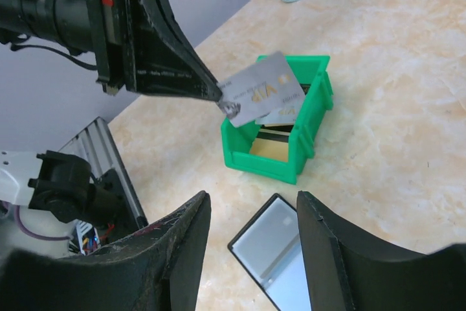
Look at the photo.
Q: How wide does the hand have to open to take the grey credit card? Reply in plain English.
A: 0.050 m
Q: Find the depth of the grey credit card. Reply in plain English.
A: It's 0.274 m away.
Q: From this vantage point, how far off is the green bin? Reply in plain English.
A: Estimated at 0.412 m.
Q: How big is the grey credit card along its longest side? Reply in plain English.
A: That's around 0.082 m.
